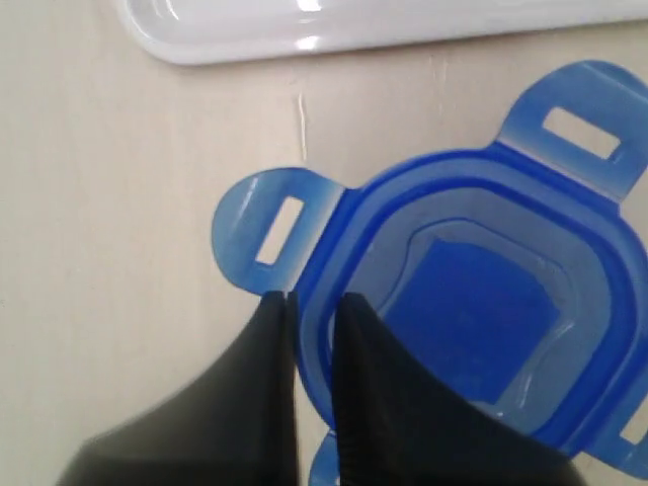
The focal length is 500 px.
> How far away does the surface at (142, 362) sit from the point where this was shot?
Estimated at 24.4 centimeters.
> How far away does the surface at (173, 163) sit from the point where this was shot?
Estimated at 22.7 centimeters.
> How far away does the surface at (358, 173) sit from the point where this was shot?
Estimated at 21.9 centimeters.
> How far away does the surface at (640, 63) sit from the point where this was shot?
Estimated at 20.2 centimeters.
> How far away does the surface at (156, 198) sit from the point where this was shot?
Estimated at 23.0 centimeters.
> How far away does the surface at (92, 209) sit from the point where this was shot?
Estimated at 23.5 centimeters.
